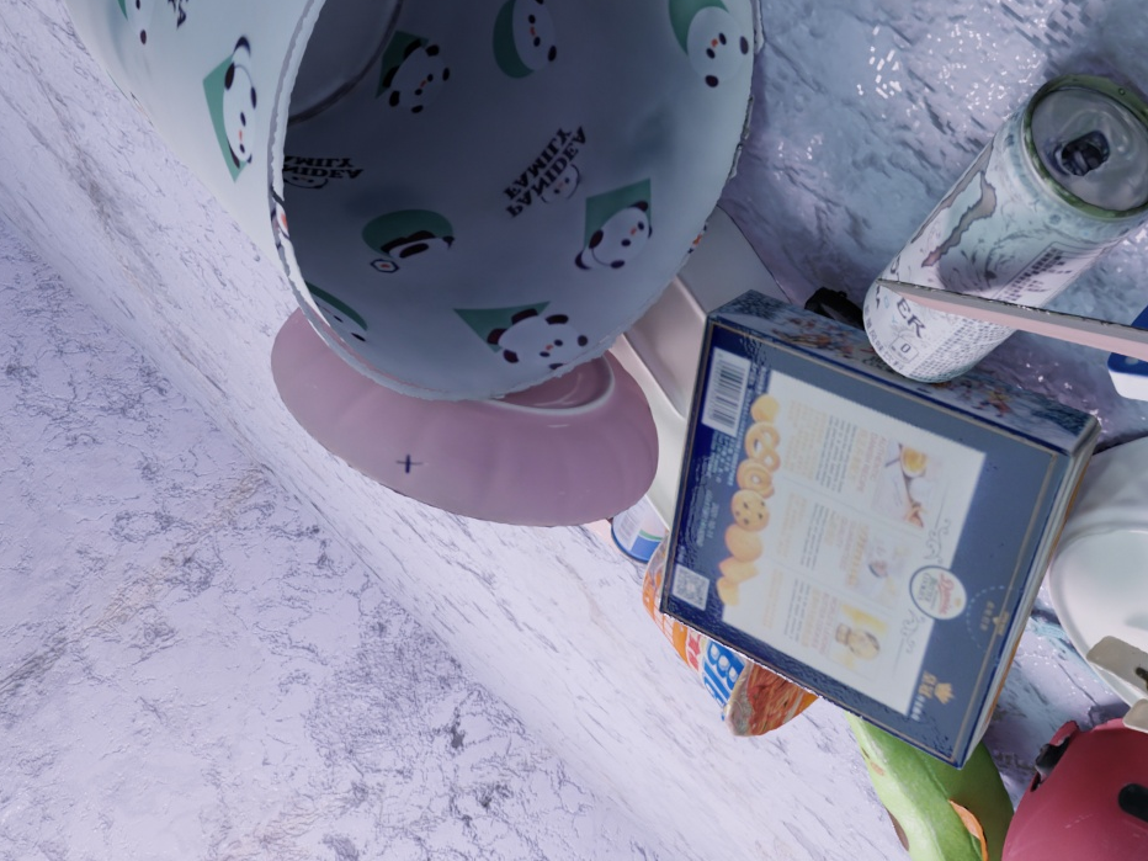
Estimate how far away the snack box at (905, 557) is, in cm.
54.9
